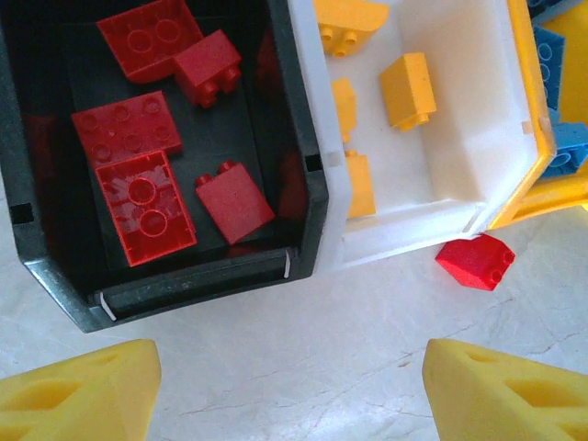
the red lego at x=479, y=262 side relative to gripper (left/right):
right
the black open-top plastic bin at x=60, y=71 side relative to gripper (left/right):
left
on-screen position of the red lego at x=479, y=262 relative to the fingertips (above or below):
above
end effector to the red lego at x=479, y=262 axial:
5 in
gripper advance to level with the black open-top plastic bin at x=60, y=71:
5 in
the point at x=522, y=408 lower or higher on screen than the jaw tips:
lower
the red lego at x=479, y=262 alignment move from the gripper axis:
5 in right / 2 in down
